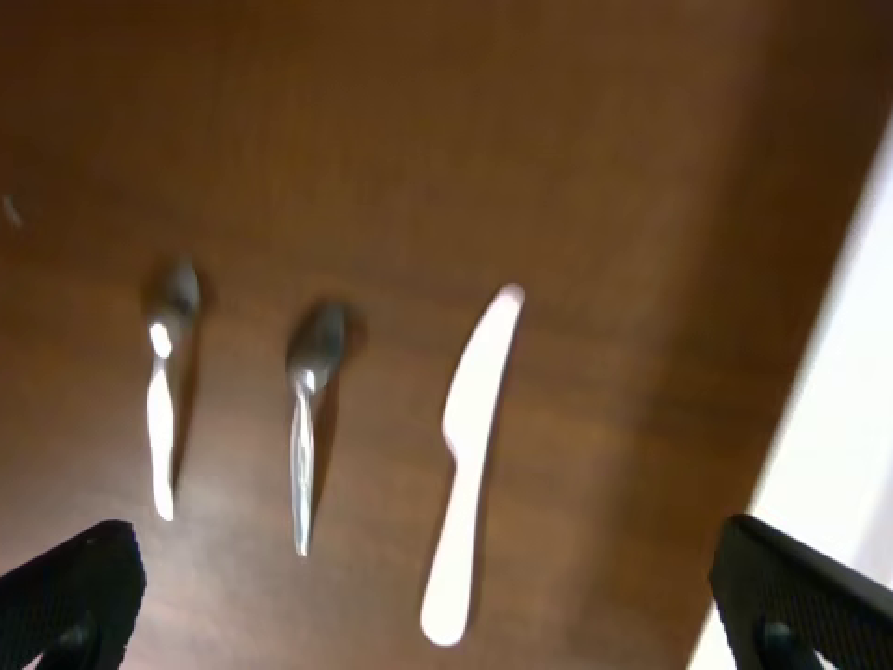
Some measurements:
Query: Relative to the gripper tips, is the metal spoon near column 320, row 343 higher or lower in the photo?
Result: higher
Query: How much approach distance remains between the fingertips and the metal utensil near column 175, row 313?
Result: around 0.211 metres
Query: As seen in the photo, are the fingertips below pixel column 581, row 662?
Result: no
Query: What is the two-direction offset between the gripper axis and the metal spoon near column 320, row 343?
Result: left 0.053 metres, down 0.060 metres
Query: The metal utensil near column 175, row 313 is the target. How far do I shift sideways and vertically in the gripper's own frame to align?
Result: left 0.131 metres, down 0.053 metres
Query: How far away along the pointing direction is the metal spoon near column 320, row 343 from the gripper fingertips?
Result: around 0.190 metres
